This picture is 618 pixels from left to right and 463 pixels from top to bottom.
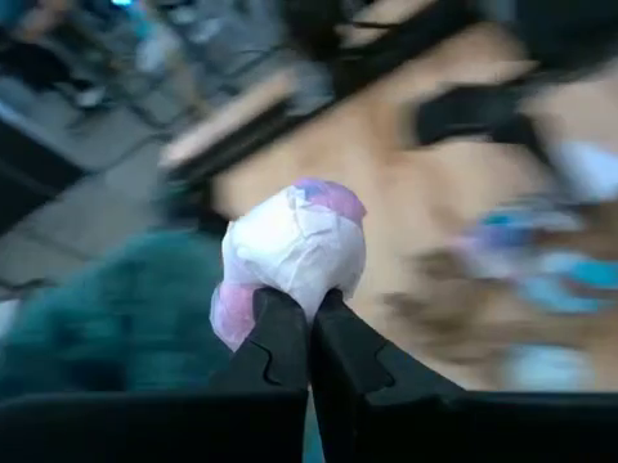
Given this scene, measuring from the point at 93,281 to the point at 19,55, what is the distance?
3608 millimetres

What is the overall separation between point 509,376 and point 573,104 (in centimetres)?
24.4

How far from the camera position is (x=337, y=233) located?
110 mm

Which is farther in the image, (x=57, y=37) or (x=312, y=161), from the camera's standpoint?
(x=57, y=37)

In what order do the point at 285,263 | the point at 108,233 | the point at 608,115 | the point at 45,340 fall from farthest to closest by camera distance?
1. the point at 108,233
2. the point at 608,115
3. the point at 45,340
4. the point at 285,263

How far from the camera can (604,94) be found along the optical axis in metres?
0.371

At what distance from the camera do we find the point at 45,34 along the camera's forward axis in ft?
7.106

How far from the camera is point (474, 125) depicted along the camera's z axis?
0.740ft

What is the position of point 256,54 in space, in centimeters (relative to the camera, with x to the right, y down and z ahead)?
(-32.4, -108.3, 253.7)

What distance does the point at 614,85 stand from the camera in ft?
1.215

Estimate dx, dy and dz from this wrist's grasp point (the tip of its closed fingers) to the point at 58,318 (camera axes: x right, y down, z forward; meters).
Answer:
(-0.162, 0.036, 0.144)

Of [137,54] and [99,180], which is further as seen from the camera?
[99,180]

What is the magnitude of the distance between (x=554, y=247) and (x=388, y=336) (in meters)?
0.147

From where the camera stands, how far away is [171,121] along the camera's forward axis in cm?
276.2

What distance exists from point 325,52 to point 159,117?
2.519 m

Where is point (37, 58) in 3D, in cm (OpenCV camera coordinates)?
(-205.4, -131.5, 297.9)

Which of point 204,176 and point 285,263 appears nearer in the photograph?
point 285,263

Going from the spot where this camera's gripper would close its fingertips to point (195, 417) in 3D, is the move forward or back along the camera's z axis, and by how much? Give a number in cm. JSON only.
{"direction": "back", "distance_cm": 7.6}

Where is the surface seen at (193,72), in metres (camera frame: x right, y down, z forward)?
(-0.705, -0.968, 2.490)

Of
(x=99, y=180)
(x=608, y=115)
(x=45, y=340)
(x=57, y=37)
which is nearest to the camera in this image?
(x=45, y=340)

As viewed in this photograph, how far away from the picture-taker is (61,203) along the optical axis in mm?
3341

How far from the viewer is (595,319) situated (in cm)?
29.4

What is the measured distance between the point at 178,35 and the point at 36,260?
211.7 cm

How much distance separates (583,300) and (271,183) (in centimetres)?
37.8

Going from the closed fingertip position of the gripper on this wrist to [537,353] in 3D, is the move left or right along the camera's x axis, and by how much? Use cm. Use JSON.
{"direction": "right", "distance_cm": 15.8}

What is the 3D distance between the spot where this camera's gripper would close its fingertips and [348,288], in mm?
11

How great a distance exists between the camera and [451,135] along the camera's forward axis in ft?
0.762
